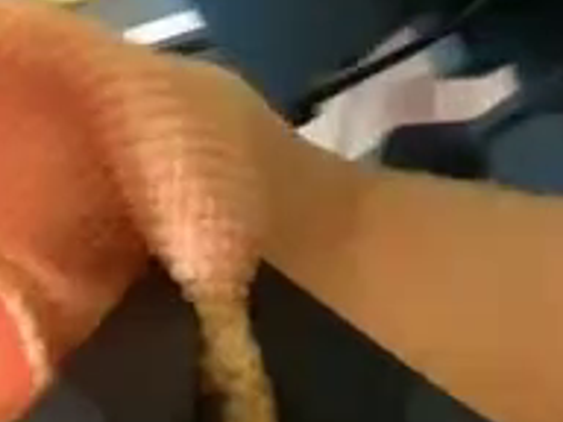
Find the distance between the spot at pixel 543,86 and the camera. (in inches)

~6.8 inches.

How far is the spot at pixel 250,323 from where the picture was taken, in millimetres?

~88 millimetres.

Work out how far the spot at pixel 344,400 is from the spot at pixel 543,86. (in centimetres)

~11.2 centimetres.

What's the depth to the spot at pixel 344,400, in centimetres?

~7.3 centimetres.

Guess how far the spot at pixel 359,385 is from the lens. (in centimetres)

~7.6 centimetres.

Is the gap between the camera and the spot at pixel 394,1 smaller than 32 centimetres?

Yes.

